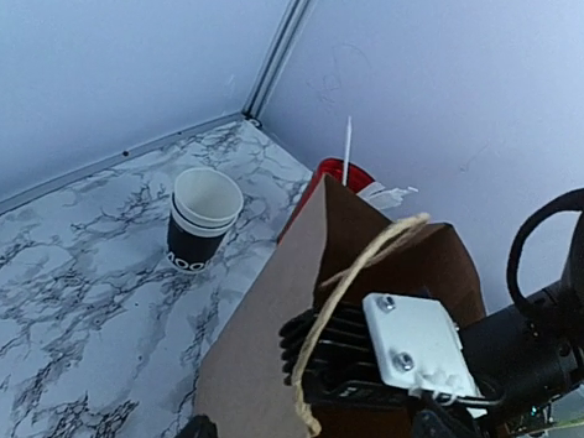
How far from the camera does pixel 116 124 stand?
24.90 inches

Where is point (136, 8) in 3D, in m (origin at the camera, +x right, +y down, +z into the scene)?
(-0.216, -0.289, 0.500)

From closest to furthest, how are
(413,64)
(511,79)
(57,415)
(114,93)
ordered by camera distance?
1. (57,415)
2. (114,93)
3. (511,79)
4. (413,64)

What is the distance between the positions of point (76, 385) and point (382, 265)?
1.136 ft

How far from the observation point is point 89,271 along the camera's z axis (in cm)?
49.5

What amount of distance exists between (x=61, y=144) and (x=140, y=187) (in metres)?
0.144

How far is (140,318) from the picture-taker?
482 mm

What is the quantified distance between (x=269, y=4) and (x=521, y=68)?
47.5 cm

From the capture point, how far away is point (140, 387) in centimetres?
42.2

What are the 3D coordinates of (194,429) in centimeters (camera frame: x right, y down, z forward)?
(-2.2, 4.7, 8.4)

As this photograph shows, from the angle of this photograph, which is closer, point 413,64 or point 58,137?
point 58,137

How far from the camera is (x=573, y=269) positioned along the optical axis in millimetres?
111

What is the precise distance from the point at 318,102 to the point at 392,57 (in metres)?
0.192

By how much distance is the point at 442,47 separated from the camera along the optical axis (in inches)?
26.35

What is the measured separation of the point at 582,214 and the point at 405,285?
21.9 cm

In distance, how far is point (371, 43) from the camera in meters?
0.740

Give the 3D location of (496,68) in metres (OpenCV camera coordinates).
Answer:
(0.351, -0.259, 0.629)

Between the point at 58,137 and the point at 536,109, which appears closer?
the point at 58,137

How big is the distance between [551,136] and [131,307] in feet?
2.315

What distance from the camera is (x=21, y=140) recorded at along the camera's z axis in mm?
487

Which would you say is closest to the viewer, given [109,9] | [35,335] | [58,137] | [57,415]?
[57,415]

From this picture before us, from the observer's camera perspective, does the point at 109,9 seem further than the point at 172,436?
Yes

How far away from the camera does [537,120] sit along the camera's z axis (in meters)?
0.622
